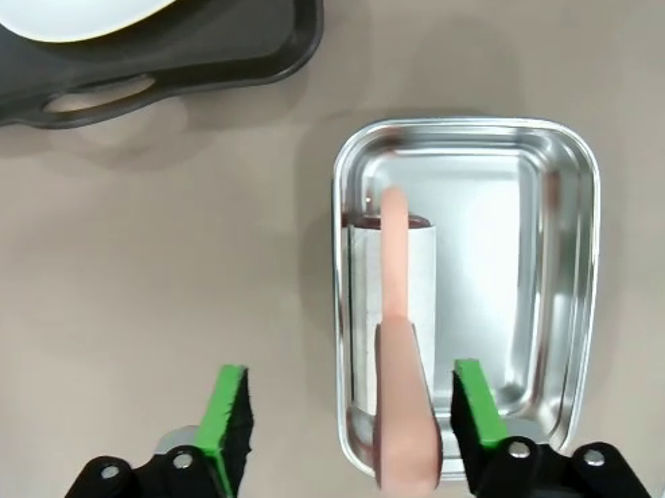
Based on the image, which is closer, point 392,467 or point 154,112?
point 392,467

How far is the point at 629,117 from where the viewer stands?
9.85 inches

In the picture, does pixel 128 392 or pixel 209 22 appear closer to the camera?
pixel 209 22

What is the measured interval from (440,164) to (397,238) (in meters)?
0.073

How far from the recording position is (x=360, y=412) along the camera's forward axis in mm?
248

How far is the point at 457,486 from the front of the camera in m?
0.300

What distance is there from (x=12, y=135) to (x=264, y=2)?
202mm

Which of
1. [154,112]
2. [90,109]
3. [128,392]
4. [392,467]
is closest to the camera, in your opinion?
[392,467]

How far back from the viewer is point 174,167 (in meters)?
0.283

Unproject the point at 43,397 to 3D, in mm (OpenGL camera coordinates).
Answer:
(-225, -115, -323)

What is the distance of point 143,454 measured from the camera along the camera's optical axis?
0.321m

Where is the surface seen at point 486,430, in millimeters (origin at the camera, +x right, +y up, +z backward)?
(37, -44, -109)

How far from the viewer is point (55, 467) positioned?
1.099ft

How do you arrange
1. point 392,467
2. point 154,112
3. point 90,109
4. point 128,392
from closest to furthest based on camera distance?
point 392,467
point 90,109
point 154,112
point 128,392

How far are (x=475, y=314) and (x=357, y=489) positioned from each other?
14.6 cm

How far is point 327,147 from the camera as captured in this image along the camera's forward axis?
0.895ft

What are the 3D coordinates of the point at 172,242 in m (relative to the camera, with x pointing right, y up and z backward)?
(-0.098, 0.004, -0.291)

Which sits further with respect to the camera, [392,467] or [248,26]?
[248,26]

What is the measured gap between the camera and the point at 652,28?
0.238 metres

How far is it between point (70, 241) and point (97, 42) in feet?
0.438

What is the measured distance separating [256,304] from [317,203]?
2.81 inches

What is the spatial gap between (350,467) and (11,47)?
382 millimetres

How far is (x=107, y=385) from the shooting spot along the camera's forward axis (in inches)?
12.36
